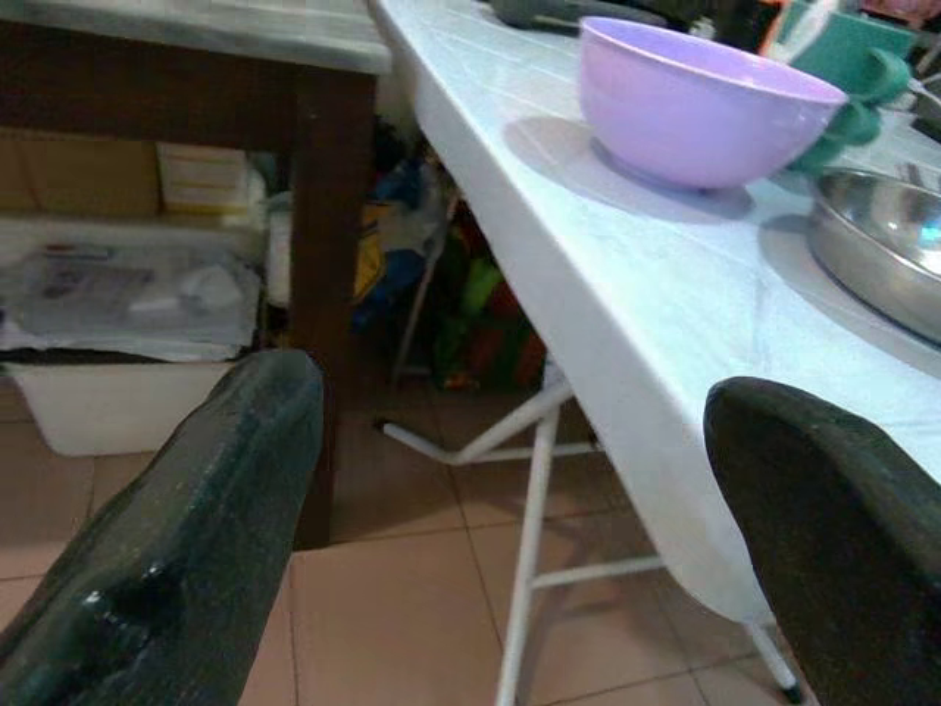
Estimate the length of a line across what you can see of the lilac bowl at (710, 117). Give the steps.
Physical span ≈ 12.2 cm
Opposite edges: (580, 83), (811, 144)
Span in pixels = √((811 − 580)² + (144 − 83)²) = 239 px
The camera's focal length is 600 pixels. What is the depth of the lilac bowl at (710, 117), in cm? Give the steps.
Distance = focal length × physical span ÷ span in pixels = 600 × 12.2 ÷ 239 = 30.6 cm
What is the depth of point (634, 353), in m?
0.210
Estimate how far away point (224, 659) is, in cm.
6.6
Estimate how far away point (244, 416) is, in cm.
7.3
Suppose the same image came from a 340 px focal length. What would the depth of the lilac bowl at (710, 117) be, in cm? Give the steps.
Distance = focal length × physical span ÷ span in pixels = 340 × 12.2 ÷ 239 = 17.4 cm
